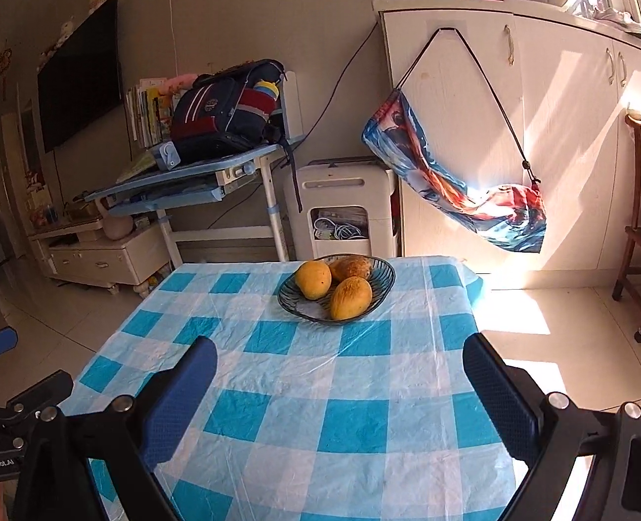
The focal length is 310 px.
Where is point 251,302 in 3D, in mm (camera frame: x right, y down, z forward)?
(-97, 59, 419)

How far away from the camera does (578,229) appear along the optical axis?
771 millimetres

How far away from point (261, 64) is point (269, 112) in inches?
7.50

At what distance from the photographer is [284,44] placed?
966 mm

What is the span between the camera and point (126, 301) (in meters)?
1.338

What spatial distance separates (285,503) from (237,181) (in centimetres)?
86.1

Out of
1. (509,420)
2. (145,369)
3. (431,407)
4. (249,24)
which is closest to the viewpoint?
(509,420)

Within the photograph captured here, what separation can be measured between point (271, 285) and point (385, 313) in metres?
0.182

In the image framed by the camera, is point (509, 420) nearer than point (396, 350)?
Yes

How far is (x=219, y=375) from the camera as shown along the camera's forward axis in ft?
0.996

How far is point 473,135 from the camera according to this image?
74.6 cm

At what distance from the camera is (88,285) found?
156.9 centimetres

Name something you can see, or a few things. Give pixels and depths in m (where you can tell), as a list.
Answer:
- dark glass bowl (382, 282)
- blue-and-white checked table (349, 426): 0.227 m

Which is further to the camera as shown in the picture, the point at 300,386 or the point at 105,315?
the point at 105,315

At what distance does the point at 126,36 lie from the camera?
1.034 m

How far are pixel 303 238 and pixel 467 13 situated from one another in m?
0.929

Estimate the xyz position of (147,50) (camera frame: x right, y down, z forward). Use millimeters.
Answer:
(-897, -1041, 1068)

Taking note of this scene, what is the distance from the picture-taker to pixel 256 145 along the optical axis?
82.7 centimetres
